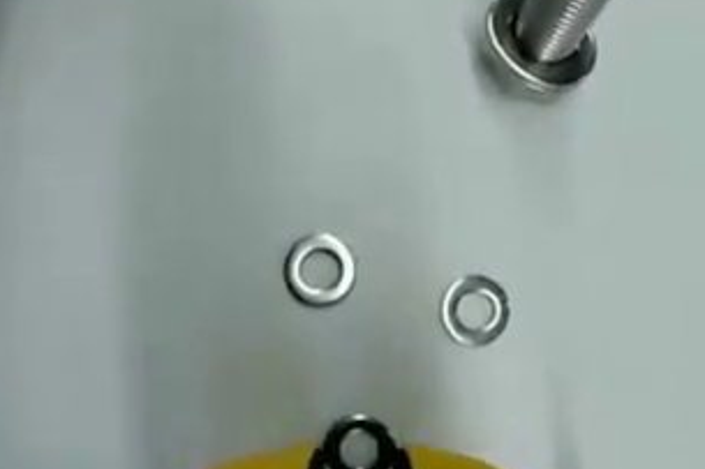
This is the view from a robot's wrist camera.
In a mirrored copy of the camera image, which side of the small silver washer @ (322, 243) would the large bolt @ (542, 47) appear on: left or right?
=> left
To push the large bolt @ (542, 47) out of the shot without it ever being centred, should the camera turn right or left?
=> left
